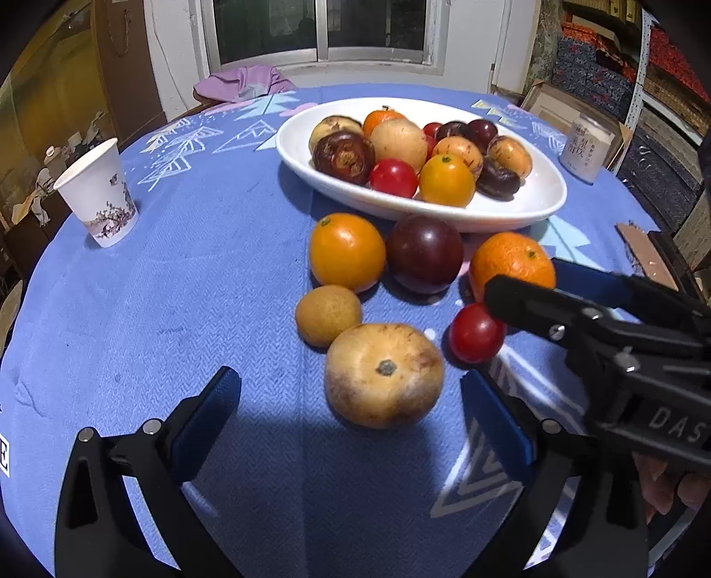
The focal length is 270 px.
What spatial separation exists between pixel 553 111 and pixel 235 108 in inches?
55.50

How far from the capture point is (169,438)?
2.26 inches

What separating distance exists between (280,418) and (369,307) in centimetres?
6.9

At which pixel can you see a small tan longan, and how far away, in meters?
(328, 315), 0.108 meters

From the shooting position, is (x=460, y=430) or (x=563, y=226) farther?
(x=563, y=226)

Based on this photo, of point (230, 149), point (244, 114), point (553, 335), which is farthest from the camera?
point (244, 114)

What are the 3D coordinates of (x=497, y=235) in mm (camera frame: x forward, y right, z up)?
(122, 74, 29)

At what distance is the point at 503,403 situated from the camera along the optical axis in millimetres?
75

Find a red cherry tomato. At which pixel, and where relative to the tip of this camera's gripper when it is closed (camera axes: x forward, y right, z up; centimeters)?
(476, 334), offset (-2.8, 5.1, 1.8)

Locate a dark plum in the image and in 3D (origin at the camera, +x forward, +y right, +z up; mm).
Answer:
(425, 254), at (119, 33, 18)

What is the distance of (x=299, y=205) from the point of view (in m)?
0.190

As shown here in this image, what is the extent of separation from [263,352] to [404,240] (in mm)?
84

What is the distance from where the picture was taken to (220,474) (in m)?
0.087

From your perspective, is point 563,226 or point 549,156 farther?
point 549,156

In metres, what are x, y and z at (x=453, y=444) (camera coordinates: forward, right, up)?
(0.098, 0.044, -0.064)

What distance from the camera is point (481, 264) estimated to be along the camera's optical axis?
0.398 ft

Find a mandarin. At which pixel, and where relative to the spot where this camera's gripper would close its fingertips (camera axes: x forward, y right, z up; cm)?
(511,260), offset (-2.0, 7.4, 5.0)

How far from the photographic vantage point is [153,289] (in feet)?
0.477

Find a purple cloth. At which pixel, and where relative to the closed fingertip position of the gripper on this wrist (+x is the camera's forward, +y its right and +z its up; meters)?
[249,82], offset (0.595, -0.372, 0.801)

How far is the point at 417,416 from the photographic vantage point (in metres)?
0.088

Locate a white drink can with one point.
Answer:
[587, 149]

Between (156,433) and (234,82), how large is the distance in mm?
1129

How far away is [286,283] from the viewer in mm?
148
